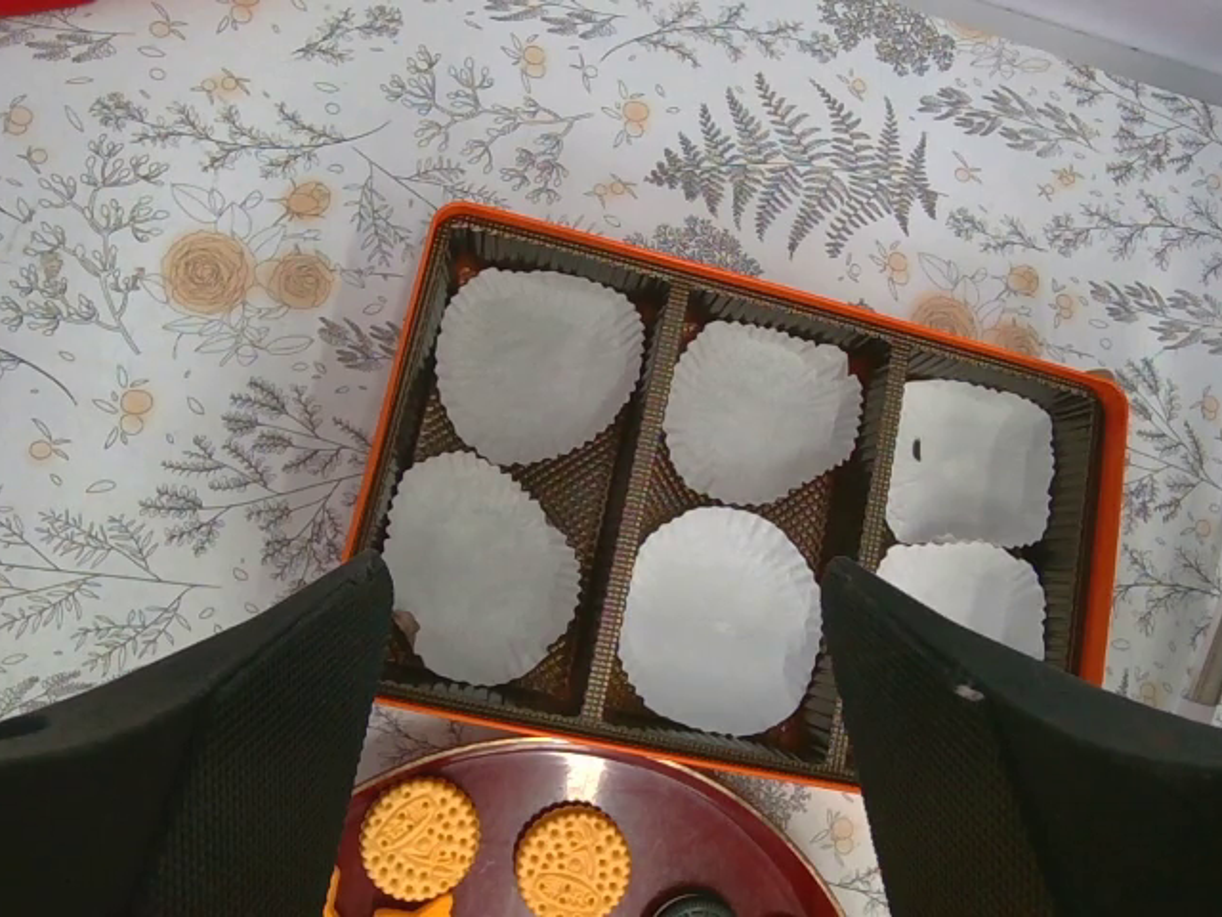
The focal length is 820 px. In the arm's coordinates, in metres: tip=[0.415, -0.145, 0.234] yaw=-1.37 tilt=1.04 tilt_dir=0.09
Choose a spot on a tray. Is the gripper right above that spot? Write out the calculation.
Tray: pixel (703, 845)
Where the gripper would land: (530, 587)
Gap right in the picture ≈ 0.079 m
Gap up in the picture ≈ -0.113 m
Picture right, in the arm's axes = (cos(yaw), sin(yaw)) = (cos(-1.37), sin(-1.37)) = (0.199, -0.980)
Picture up, in the arm's axes = (-sin(yaw), cos(yaw)) = (0.980, 0.199)
Move = gap right × picture right + gap up × picture up = 0.079 × (0.199, -0.980) + (-0.113) × (0.980, 0.199) = (-0.095, -0.100) m
Goal = tip + move = (0.415, -0.145) + (-0.095, -0.100) = (0.320, -0.245) m
Distance to move = √((-0.095)² + (-0.100)²) = 0.138 m
Lined up (within 0.02 m)? 0.138 ≥ 0.02, so no
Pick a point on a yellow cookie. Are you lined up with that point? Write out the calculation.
Yellow cookie: pixel (573, 860)
Where the gripper would land: (530, 587)
Gap right in the picture ≈ 0.020 m
Gap up in the picture ≈ -0.113 m
Picture right, in the arm's axes = (cos(yaw), sin(yaw)) = (cos(-1.37), sin(-1.37)) = (0.199, -0.980)
Picture up, in the arm's axes = (-sin(yaw), cos(yaw)) = (0.980, 0.199)
Move = gap right × picture right + gap up × picture up = 0.020 × (0.199, -0.980) + (-0.113) × (0.980, 0.199) = (-0.107, -0.042) m
Goal = tip + move = (0.415, -0.145) + (-0.107, -0.042) = (0.308, -0.187) m
Distance to move = √((-0.107)² + (-0.042)²) = 0.115 m
Lined up (within 0.02 m)? 0.115 ≥ 0.02, so no
